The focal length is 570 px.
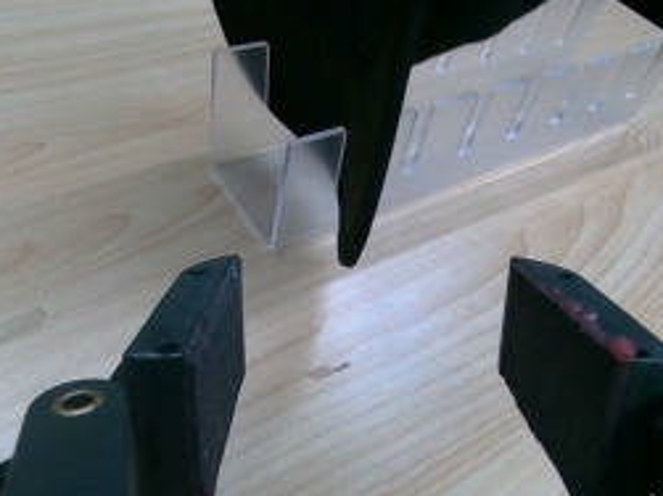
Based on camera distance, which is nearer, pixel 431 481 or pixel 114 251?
pixel 431 481

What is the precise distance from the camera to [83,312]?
0.759ft

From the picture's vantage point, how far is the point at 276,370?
0.762ft

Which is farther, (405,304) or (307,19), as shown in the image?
(405,304)

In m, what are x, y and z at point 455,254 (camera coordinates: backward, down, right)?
(-0.294, 0.004, 0.064)

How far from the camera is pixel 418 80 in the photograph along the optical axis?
37.1 cm

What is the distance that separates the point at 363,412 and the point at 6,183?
19.6cm

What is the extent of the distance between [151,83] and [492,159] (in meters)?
0.203

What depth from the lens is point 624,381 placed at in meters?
0.070

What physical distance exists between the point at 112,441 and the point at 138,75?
1.044ft

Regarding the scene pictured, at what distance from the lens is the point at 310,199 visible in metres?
0.258

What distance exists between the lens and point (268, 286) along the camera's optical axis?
0.849 ft

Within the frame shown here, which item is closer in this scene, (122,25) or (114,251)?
(114,251)

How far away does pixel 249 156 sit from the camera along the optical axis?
30.8 centimetres

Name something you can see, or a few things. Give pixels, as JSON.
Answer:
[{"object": "clear rack", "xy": [289, 172]}]

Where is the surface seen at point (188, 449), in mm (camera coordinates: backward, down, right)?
(-73, 26, -19)

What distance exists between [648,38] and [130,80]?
44.2 cm

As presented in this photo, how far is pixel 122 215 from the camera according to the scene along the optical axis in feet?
0.880
